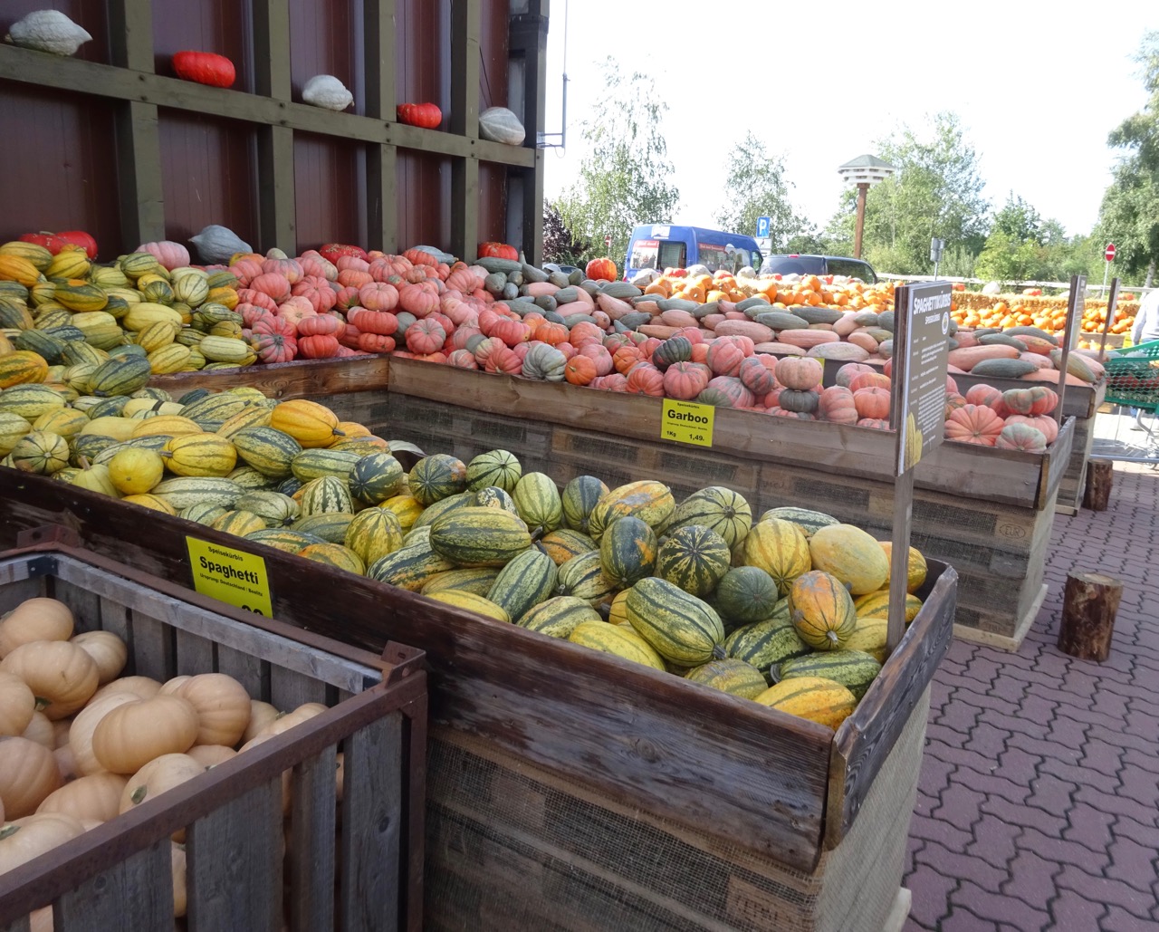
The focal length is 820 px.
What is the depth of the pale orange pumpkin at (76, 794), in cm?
153.8
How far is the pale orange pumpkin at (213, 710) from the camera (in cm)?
169.4
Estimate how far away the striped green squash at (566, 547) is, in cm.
252.9
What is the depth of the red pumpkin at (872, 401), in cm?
471.1
